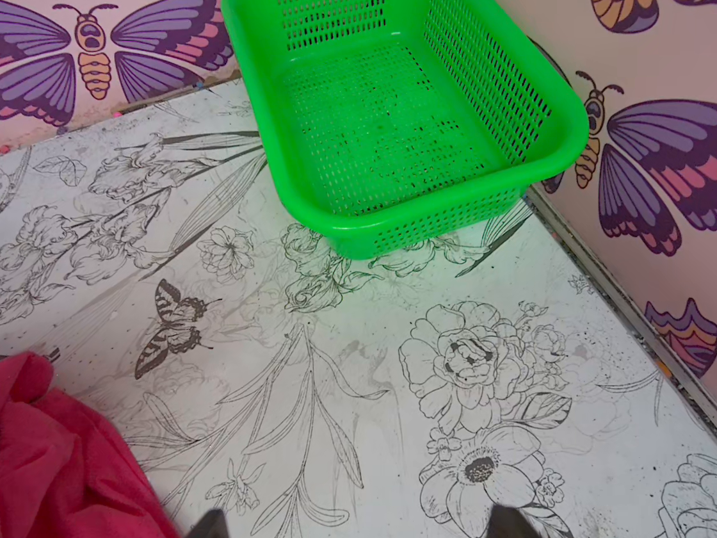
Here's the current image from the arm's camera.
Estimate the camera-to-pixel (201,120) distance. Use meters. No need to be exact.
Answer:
0.53
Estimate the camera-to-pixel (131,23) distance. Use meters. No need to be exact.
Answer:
0.51
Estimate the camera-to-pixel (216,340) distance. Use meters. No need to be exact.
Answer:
0.38
